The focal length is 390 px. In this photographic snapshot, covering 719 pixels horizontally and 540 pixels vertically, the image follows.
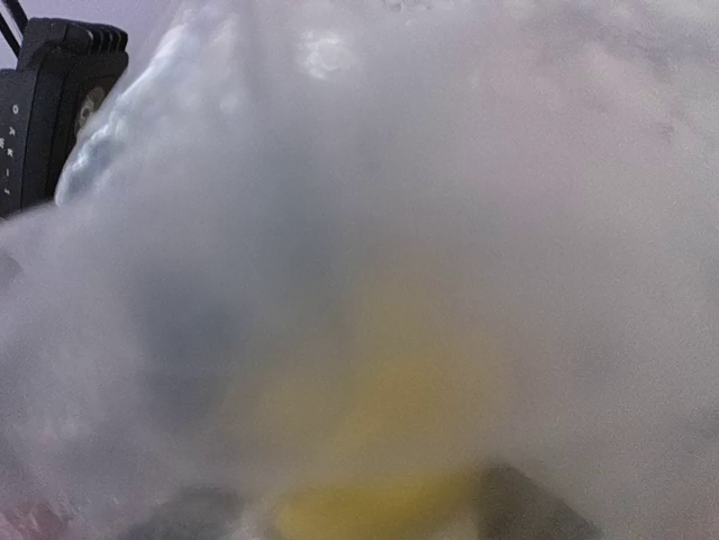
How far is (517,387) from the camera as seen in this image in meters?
0.101

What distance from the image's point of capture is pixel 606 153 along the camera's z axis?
0.306 ft

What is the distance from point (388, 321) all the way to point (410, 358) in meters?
0.016

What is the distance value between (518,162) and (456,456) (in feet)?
0.303

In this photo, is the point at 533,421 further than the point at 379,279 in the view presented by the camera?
No

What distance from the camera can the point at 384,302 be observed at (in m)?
0.135

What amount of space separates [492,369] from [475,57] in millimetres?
112

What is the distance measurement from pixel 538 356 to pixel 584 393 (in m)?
0.017

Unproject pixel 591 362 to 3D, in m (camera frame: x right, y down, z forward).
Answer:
(0.065, 0.026, 0.088)

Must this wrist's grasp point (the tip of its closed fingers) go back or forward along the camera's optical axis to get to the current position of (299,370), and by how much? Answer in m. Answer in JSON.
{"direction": "forward", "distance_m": 0.038}

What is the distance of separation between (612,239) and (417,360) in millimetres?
71

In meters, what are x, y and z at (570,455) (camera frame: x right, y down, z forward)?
(0.060, 0.052, 0.086)

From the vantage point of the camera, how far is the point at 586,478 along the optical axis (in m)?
0.081

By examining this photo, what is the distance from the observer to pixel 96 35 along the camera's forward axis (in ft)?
0.212

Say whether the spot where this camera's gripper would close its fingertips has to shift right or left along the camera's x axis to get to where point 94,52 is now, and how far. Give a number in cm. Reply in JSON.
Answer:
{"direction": "left", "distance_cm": 6.2}

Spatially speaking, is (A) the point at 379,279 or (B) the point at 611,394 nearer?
(B) the point at 611,394

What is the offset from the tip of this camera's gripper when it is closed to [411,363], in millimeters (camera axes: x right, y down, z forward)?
(17, -20, 28)

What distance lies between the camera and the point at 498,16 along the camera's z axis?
0.123 m

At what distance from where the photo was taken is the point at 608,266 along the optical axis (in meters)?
0.090

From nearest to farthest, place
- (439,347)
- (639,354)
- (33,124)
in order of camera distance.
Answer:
(33,124), (639,354), (439,347)

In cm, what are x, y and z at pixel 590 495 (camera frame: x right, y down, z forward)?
(6.5, 6.2, 7.9)

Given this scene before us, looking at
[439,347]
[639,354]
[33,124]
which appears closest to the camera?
[33,124]

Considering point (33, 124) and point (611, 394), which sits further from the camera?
point (611, 394)

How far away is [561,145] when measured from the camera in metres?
0.103

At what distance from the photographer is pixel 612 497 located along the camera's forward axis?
0.075m

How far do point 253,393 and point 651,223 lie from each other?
137mm

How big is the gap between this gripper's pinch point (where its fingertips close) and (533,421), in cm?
5.0
